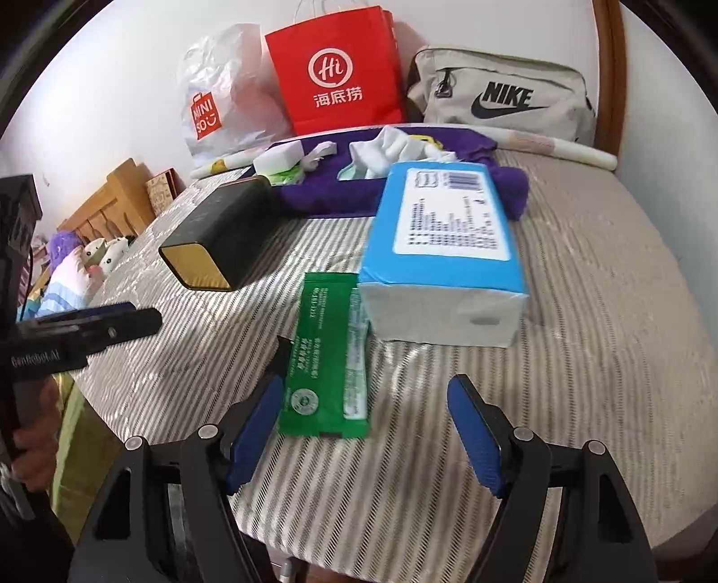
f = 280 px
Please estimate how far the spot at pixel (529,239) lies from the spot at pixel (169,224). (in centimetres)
About 55.3 cm
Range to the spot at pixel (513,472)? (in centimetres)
About 5.9 cm
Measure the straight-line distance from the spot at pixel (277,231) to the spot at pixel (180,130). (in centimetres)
About 71.0 cm
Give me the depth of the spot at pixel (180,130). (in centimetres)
About 57.7 cm
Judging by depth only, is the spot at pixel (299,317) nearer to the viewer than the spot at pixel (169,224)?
Yep
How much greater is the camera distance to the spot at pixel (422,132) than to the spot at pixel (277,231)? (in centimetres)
About 7.0 cm
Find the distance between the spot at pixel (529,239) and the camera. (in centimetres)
About 22.4 cm
